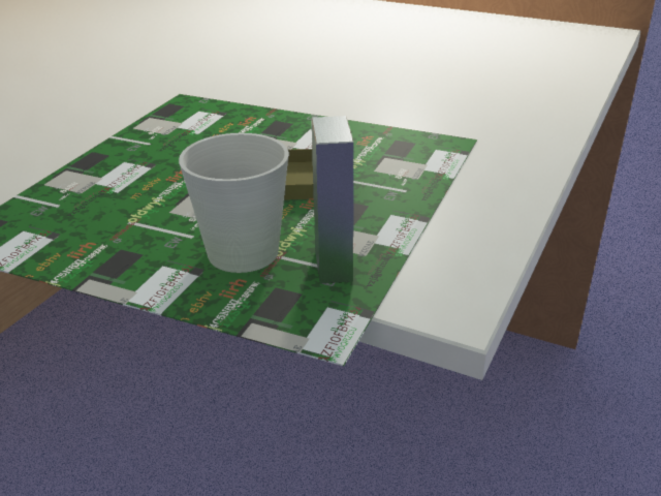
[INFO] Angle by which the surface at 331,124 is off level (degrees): 0
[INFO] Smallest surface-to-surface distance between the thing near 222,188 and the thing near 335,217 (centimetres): 1.9
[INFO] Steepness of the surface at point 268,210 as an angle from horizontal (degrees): 82
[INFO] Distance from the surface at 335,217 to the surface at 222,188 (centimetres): 8.8
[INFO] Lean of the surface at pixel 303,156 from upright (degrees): 2
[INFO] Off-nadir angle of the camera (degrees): 57
